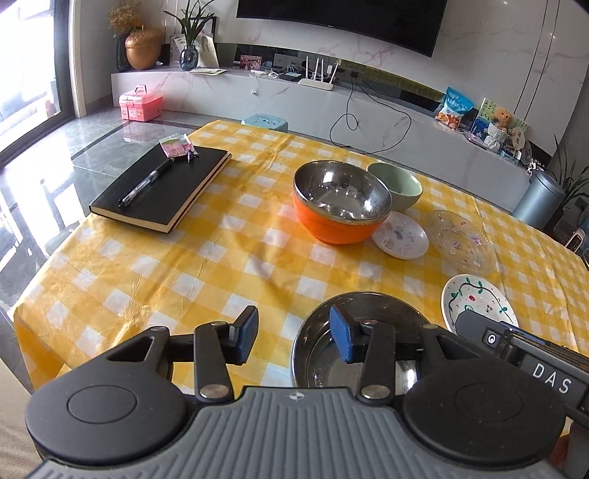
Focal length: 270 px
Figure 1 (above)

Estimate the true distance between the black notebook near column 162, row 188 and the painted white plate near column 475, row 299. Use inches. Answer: 18.3 in.
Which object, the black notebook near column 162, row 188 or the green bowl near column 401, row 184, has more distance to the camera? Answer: The green bowl.
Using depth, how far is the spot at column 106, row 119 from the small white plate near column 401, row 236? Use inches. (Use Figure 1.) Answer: 84.7 in.
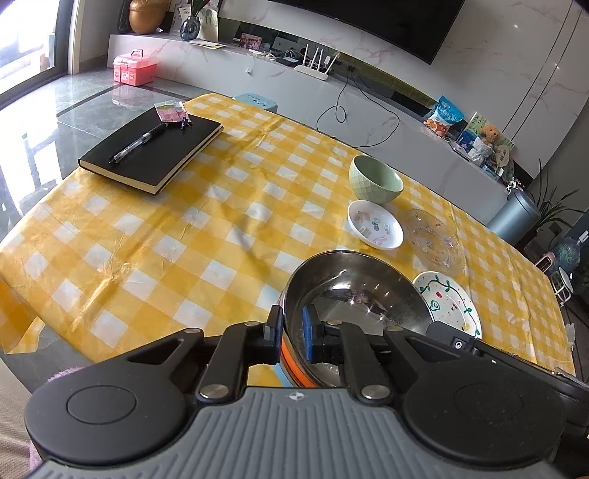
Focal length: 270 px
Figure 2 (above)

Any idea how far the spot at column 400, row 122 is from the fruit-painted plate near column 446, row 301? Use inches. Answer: 52.8 in.
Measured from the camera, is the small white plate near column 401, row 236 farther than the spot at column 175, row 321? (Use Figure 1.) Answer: Yes.
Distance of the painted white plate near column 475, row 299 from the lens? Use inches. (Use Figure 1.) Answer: 12.6 in.
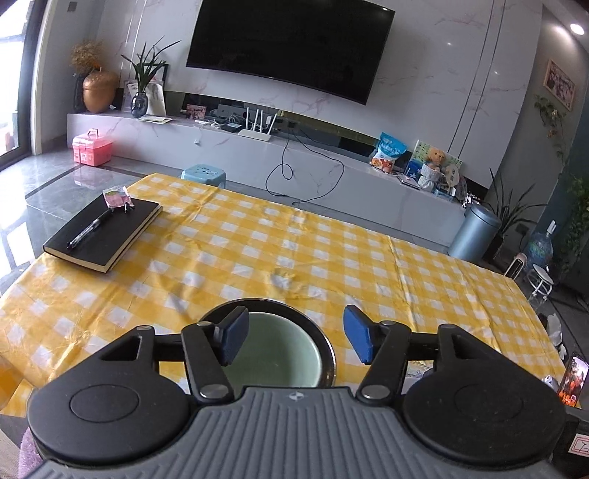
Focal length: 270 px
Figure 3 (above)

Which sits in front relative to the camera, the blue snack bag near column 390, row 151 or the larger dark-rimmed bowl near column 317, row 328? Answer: The larger dark-rimmed bowl.
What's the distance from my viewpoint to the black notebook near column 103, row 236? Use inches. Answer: 14.5 in.
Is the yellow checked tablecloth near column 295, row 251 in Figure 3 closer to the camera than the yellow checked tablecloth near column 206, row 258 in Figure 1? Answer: No.
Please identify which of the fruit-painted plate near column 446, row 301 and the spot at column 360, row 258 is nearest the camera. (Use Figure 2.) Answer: The spot at column 360, row 258.
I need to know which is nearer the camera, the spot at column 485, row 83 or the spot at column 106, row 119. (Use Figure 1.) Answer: The spot at column 485, row 83.
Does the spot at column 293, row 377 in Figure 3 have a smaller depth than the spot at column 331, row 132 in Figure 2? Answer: Yes.
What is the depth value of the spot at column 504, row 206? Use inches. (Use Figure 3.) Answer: 63.1 in.
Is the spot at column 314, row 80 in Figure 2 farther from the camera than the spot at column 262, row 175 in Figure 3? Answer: No.
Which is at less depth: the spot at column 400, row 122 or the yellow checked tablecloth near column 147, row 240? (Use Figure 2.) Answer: The yellow checked tablecloth near column 147, row 240.
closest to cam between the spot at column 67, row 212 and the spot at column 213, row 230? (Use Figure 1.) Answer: The spot at column 213, row 230.
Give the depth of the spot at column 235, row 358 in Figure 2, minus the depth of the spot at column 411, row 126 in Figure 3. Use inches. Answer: -60.5 in.
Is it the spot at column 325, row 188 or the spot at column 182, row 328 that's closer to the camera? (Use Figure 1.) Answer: The spot at column 182, row 328.
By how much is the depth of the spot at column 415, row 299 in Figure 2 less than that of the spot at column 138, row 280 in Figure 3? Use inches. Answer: 6.0 in.
